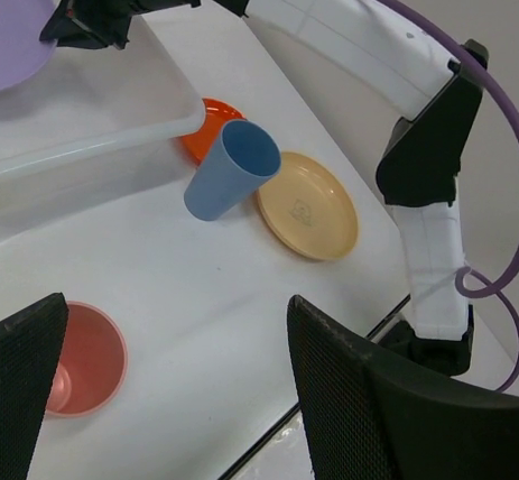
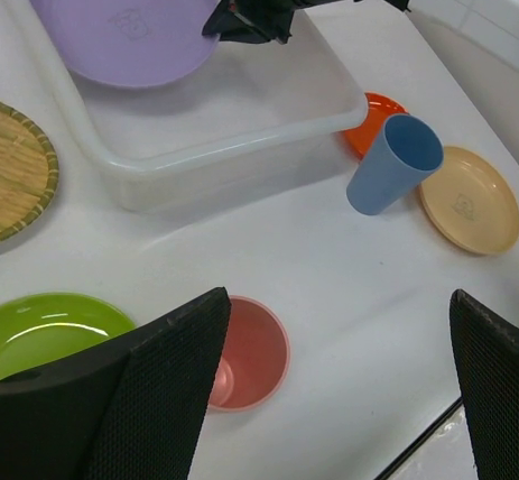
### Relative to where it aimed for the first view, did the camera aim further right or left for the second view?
left

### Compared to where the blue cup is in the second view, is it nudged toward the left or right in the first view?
left

